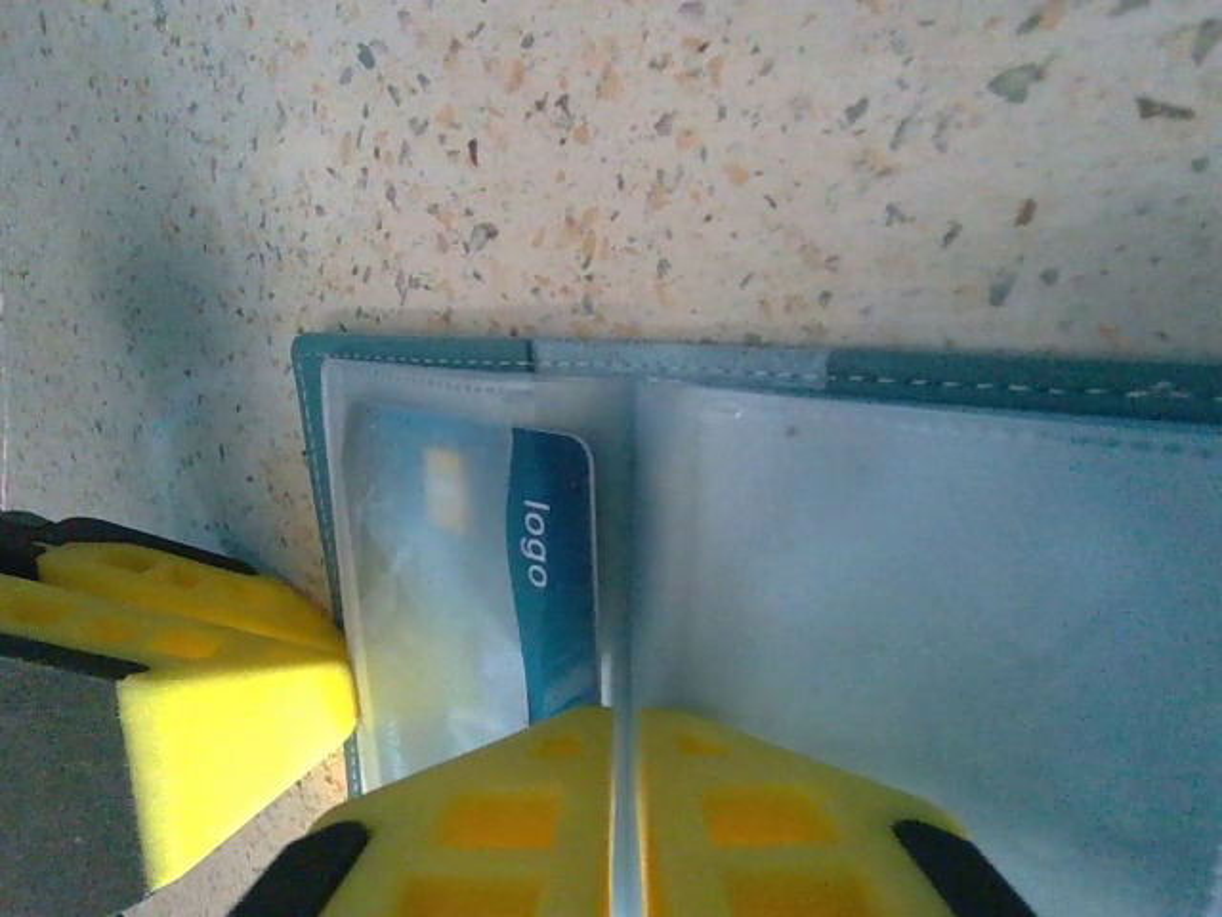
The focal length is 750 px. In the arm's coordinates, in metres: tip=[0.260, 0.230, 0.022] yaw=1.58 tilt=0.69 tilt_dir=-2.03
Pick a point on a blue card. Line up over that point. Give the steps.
Blue card: pixel (545, 575)
Where the gripper would land: (672, 709)
Gap right in the image ≈ -0.017 m
Gap up in the image ≈ 0.017 m
Image right, in the arm's axes = (cos(yaw), sin(yaw)) = (cos(1.58), sin(1.58)) = (-0.009, 1.000)
Image up, in the arm's axes = (-sin(yaw), cos(yaw)) = (-1.000, -0.009)
Move = gap right × image right + gap up × image up = -0.017 × (-0.009, 1.000) + 0.017 × (-1.000, -0.009) = (-0.017, -0.017) m
Target = tip + move = (0.260, 0.230) + (-0.017, -0.017) = (0.243, 0.213) m
Distance to move = √((-0.017)² + (-0.017)²) = 0.024 m
Lined up already (within 0.02 m)? 0.024 ≥ 0.02, so no
